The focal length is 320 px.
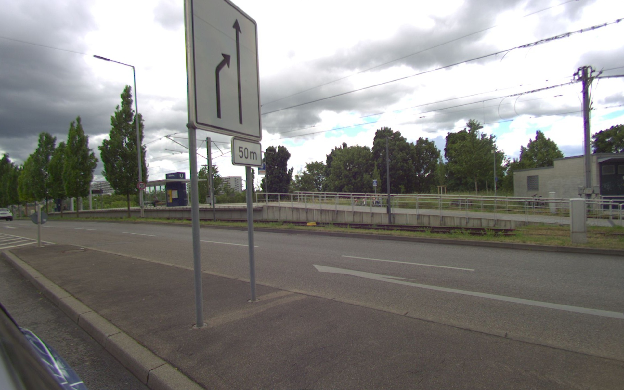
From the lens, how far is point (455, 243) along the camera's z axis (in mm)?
9615

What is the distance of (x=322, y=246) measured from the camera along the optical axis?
32.4 feet

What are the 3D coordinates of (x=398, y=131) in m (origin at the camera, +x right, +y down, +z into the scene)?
(12.87, -8.62, 45.86)

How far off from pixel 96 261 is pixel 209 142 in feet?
82.0

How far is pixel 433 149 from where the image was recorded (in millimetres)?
46527

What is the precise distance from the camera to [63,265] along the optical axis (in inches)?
272

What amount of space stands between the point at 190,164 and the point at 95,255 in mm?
6566

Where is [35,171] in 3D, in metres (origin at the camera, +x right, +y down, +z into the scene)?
(-32.09, -2.52, 38.28)

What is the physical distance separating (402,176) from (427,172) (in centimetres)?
454

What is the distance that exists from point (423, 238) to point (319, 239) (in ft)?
11.2

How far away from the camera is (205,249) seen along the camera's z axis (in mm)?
9897

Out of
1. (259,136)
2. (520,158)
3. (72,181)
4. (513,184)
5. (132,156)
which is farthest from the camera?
(520,158)

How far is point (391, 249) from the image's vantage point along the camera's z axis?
887cm

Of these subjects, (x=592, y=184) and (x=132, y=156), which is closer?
(x=592, y=184)

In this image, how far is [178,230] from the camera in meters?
16.5

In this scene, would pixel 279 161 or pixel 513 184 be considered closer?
pixel 513 184

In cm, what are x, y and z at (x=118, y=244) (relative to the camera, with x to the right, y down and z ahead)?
(-680, 177, 1170)

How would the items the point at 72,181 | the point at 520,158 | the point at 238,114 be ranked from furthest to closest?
the point at 520,158 → the point at 72,181 → the point at 238,114

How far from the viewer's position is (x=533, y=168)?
1349 inches

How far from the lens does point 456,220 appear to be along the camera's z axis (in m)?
15.9

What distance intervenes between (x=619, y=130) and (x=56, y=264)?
5681 centimetres

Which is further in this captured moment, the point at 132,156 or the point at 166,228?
the point at 132,156

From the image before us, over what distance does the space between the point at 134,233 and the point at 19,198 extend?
1772 inches
